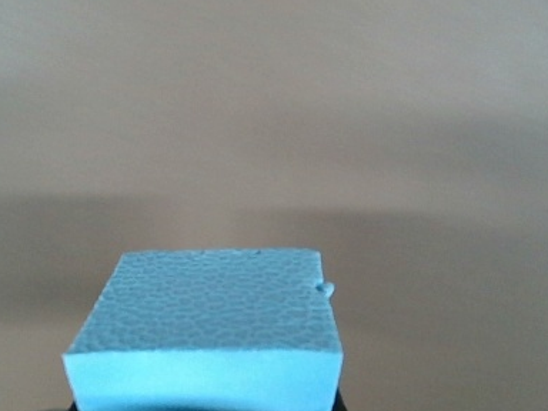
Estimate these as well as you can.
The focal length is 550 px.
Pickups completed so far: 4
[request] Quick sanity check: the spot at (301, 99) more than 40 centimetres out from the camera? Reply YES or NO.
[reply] NO
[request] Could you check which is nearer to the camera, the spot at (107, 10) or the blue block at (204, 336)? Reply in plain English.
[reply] Of the spot at (107, 10) and the blue block at (204, 336), the lower depth value goes to the blue block at (204, 336).
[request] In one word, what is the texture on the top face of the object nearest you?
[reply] pebbled
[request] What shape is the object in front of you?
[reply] a rectangular block
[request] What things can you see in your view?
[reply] a light blue block, a brownish surface
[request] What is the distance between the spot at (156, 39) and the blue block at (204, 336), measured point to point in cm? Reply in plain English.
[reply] Measured point to point, the spot at (156, 39) and the blue block at (204, 336) are 18.8 centimetres apart.
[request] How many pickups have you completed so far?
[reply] I have completed 4 pickups so far.
